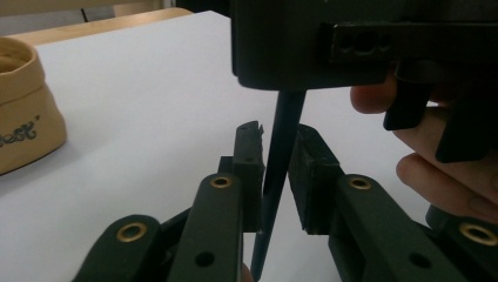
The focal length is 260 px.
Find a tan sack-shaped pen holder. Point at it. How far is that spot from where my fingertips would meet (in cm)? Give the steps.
Where the fingertips would meet: at (271, 145), depth ≈ 11.2 cm
Tan sack-shaped pen holder: at (32, 121), depth ≈ 18.5 cm
Forward = object depth − fingertip depth = 18.5 − 11.2 = 7.3 cm
Right of the fingertips ≈ -16.8 cm
Down from the fingertips ≈ -1.6 cm
Distance = √(forward² + right² + down²) = √(7.3² + (-16.8)² + (-1.6)²) = 18.4 cm
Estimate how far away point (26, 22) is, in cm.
173.3
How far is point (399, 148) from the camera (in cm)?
29.2
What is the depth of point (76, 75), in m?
0.302
